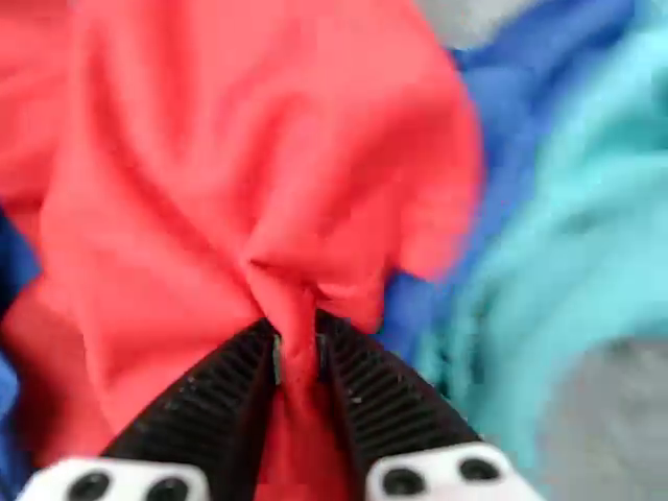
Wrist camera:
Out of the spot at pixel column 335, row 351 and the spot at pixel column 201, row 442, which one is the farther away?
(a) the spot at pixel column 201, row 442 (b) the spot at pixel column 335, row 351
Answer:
b
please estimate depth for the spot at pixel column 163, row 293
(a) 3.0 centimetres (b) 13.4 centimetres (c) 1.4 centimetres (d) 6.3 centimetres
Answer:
b
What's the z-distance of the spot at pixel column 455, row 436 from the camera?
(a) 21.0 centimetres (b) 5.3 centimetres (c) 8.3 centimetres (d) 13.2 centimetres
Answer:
c
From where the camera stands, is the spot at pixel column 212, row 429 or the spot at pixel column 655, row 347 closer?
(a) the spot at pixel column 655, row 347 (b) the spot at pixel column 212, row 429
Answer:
b
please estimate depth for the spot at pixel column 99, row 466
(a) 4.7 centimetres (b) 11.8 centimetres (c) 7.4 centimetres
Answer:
c
